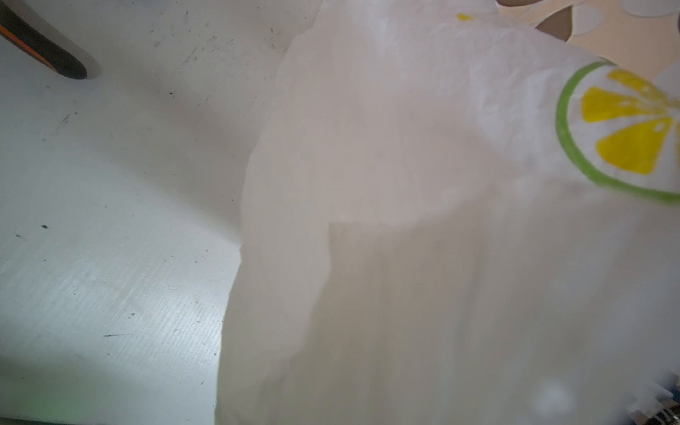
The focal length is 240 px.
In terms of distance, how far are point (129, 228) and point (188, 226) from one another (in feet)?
0.126

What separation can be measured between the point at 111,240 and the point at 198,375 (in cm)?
13.0

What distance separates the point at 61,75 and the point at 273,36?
0.159 metres

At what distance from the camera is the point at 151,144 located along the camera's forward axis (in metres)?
0.184

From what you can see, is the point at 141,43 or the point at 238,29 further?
the point at 238,29

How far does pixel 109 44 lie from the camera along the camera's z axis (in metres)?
0.169

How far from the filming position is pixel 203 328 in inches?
8.28

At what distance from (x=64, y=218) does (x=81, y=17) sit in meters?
0.129

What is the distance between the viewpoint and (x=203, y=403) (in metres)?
0.214

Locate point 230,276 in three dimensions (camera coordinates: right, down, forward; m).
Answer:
(-0.100, 0.055, 0.220)

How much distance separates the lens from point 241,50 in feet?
0.704

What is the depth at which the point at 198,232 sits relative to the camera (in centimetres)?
20.4

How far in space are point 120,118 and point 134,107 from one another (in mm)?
12

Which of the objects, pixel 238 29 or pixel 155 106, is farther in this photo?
pixel 238 29

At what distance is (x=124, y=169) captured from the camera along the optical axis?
177 mm

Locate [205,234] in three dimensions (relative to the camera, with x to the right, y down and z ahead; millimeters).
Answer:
(-116, 18, 207)

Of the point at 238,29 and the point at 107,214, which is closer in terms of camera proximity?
the point at 107,214

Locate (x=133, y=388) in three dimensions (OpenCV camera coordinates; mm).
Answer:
(-162, 130, 187)

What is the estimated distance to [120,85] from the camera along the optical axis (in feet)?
0.569

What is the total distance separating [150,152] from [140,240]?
2.54 inches

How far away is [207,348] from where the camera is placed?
0.213 meters
